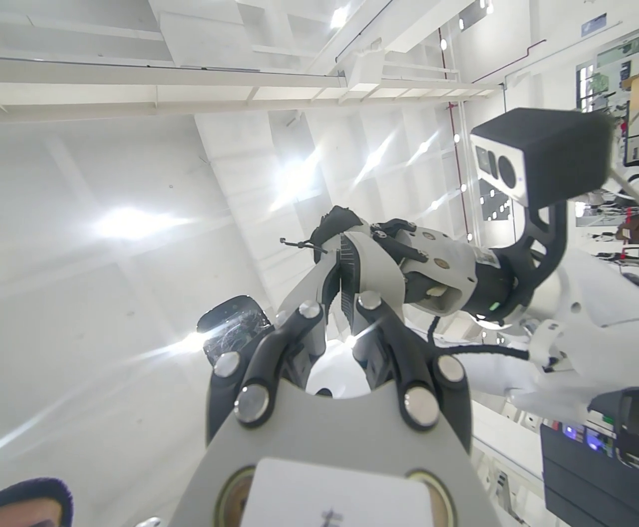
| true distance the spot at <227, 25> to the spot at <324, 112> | 2.36 meters |
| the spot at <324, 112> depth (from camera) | 5.61 meters |
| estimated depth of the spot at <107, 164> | 3.67 meters |
